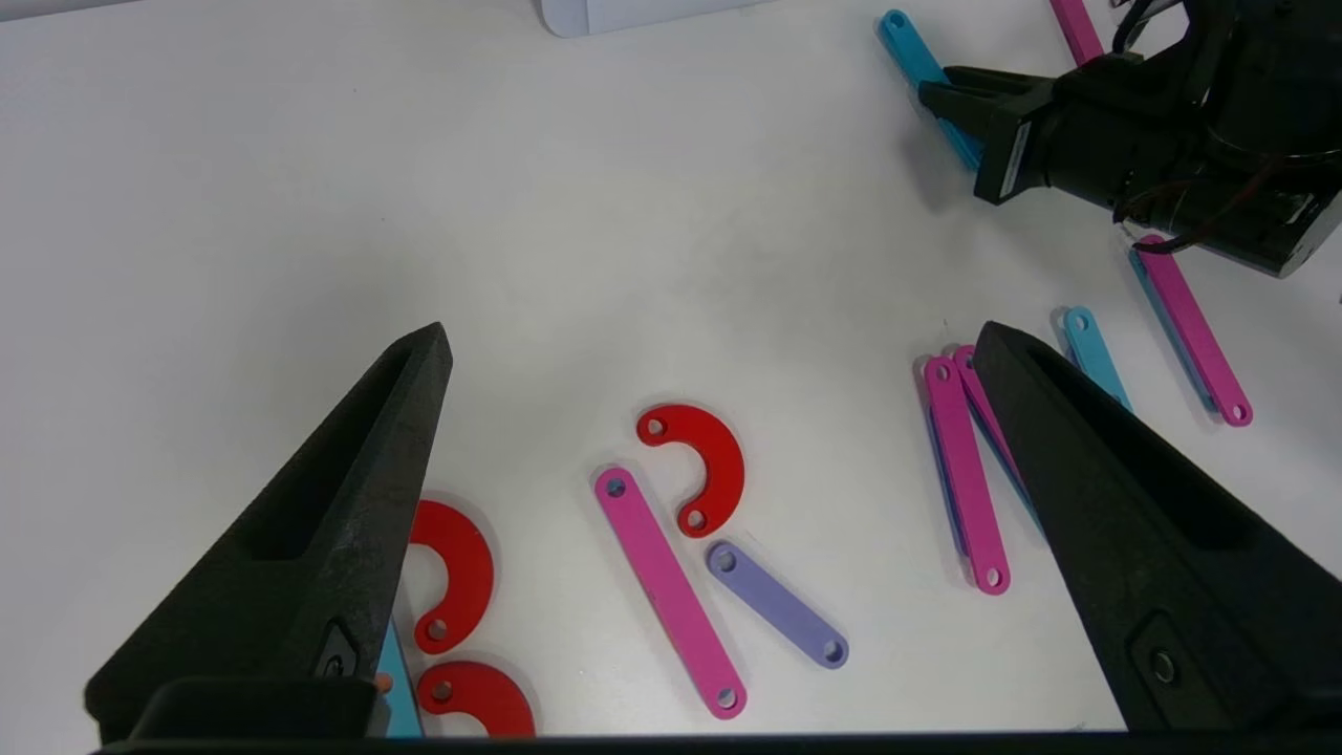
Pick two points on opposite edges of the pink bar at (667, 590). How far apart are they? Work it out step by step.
True size ≈ 13.1 cm
Opposite edges: (605, 472), (734, 716)
Size in the image = √((734 − 605)² + (716 − 472)²) = 276 px
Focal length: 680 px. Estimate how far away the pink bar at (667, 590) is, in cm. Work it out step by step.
Depth = focal length × true size ÷ size in the image = 680 × 13.1 ÷ 276 = 32.3 cm
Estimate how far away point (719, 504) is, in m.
0.34
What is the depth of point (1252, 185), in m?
0.29
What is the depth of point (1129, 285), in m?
0.43
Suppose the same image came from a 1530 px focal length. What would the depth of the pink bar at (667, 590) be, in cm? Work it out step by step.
Depth = focal length × true size ÷ size in the image = 1530 × 13.1 ÷ 276 = 72.6 cm
